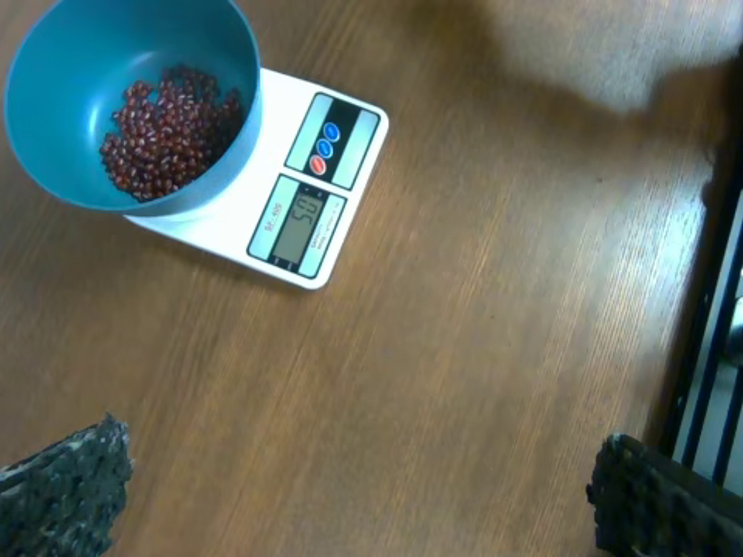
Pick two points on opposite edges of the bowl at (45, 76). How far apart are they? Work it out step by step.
True size ≈ 16.9 cm
Edges: (3, 107), (262, 107)
Size in pixels = 262 - 3 = 259 px
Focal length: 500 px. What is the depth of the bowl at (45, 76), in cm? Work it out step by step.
Depth = focal length × true size / size in pixels = 500 × 16.9 / 259 = 32.6 cm
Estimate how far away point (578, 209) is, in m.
0.383
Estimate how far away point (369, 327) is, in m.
0.375
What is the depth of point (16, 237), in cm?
41.1
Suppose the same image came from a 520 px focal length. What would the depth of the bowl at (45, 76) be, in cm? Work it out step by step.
Depth = focal length × true size / size in pixels = 520 × 16.9 / 259 = 33.9 cm
